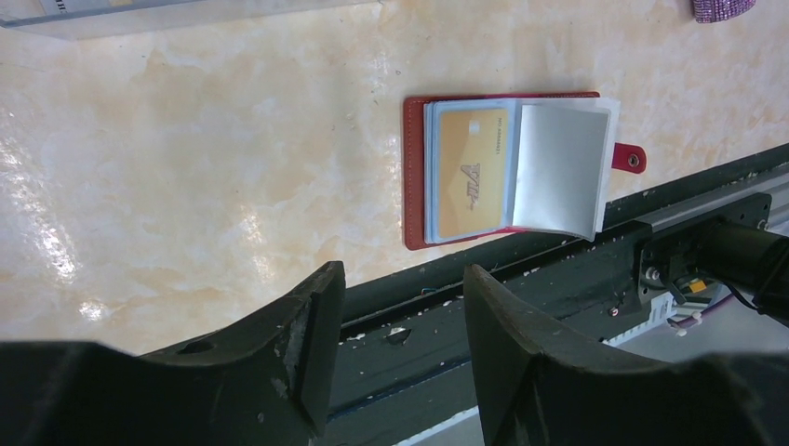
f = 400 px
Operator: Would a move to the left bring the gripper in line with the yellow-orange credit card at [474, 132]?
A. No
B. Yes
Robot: A
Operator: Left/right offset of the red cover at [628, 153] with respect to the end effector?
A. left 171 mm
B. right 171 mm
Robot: B
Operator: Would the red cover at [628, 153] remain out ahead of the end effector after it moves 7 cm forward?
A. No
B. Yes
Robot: B
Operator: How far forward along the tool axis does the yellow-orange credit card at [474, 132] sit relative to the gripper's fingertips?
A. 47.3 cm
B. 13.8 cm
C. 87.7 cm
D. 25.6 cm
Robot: B
